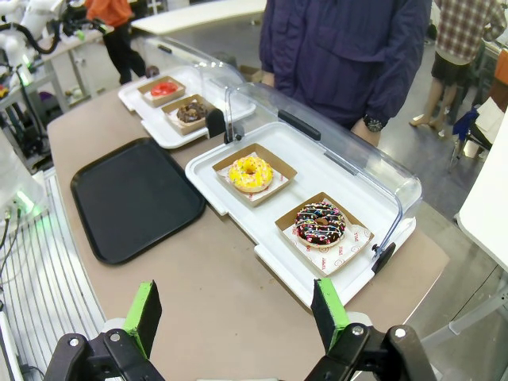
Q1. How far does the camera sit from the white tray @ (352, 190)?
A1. 608 millimetres

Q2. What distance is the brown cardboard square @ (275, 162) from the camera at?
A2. 649 millimetres

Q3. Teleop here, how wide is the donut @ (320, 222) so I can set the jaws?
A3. 92 millimetres

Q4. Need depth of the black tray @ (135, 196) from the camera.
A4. 621 millimetres

